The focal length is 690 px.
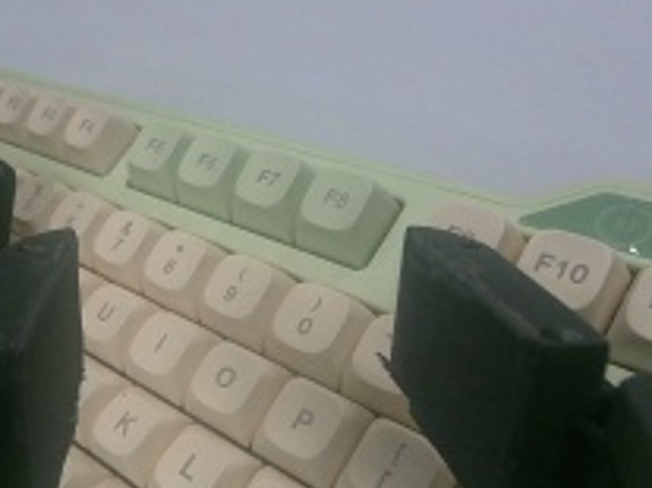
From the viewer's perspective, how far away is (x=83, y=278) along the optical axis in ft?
0.541

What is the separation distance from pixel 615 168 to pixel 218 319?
113 millimetres

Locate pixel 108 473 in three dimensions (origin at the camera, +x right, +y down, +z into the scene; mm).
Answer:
(-45, 48, 134)

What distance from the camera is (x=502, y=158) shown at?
20.5 cm

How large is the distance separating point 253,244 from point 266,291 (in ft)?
0.066

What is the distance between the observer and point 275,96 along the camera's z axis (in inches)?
9.66

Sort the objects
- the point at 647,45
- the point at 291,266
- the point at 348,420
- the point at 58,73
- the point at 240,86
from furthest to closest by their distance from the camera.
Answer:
1. the point at 58,73
2. the point at 240,86
3. the point at 647,45
4. the point at 291,266
5. the point at 348,420

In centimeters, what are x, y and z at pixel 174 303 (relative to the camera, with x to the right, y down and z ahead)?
(-3.5, 1.4, 15.5)

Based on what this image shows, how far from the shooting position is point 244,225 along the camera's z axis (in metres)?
0.166

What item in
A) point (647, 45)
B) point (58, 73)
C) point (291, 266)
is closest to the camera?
point (291, 266)

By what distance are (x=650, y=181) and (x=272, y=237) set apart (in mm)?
97

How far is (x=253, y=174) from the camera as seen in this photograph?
164 mm

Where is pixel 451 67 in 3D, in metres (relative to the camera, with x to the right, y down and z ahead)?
(0.038, -0.056, 0.233)

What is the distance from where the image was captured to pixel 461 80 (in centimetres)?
22.9

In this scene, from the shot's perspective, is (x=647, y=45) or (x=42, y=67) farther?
(x=42, y=67)

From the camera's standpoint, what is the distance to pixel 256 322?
0.473 ft

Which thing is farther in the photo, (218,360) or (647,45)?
(647,45)

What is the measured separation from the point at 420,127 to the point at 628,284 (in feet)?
0.334

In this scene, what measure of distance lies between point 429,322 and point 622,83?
0.148 m

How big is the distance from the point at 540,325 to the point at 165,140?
12.8 cm

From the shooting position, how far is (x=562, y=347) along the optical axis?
2.90 inches

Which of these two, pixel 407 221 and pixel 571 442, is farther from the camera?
pixel 407 221

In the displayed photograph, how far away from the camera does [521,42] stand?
0.234m
